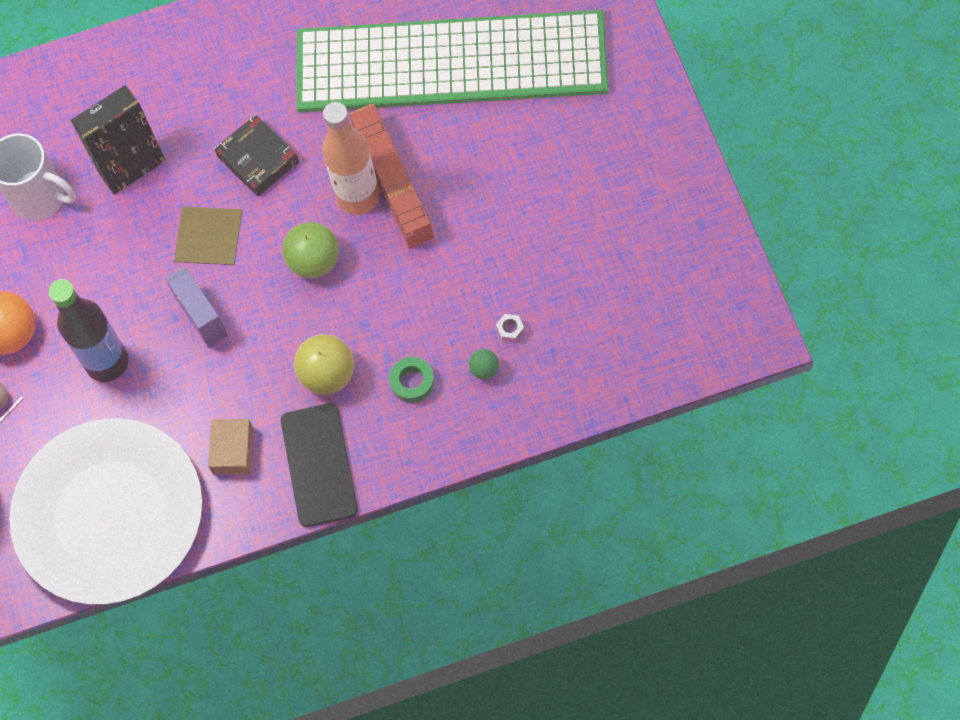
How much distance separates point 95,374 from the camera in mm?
2636

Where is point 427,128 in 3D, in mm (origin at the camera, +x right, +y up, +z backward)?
(-73, 321, -2771)

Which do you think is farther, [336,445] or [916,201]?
[916,201]

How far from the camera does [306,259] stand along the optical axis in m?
2.64

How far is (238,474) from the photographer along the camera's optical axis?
8.521ft

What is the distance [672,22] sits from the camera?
12.804 feet

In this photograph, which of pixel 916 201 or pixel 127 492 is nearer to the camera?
pixel 127 492

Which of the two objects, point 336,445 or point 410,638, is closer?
point 336,445

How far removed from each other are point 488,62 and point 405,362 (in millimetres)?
462

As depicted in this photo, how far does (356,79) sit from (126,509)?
683 millimetres

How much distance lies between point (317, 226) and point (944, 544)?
3.016 ft

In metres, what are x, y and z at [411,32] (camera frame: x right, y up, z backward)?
(-0.096, 0.460, -2.811)

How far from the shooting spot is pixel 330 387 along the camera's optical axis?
8.481ft

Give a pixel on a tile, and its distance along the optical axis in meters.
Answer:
[208,235], 2.729 meters

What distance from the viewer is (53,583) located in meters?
2.54

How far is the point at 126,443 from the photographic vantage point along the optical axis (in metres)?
2.61

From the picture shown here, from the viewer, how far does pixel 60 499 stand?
2.60m

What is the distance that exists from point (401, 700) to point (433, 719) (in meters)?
0.13

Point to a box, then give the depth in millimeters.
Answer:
(196,306), 2618 millimeters
